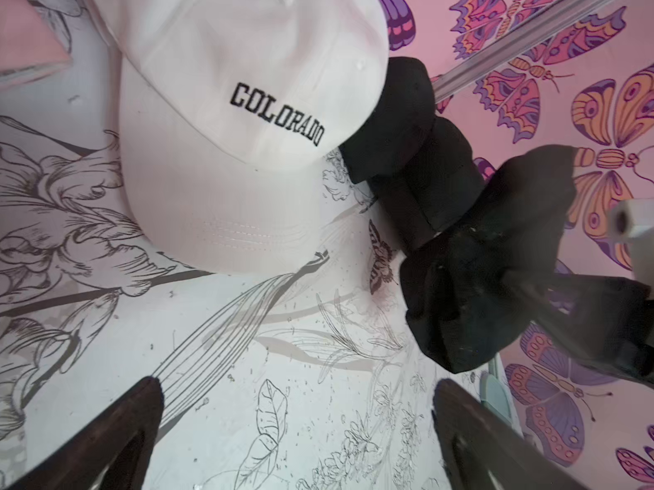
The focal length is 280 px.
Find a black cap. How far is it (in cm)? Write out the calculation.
Position in the image: (380, 149)
Edge pixels: (360, 181), (425, 68)
Apparent size = sqrt((425 - 360)^2 + (181 - 68)^2) = 130 px
Real size ≈ 15.9 cm
Distance = focal length * real size / apparent size = 280 * 15.9 / 130 = 34.2 cm
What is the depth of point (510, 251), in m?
0.235
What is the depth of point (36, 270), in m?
0.141
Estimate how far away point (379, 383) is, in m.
0.298
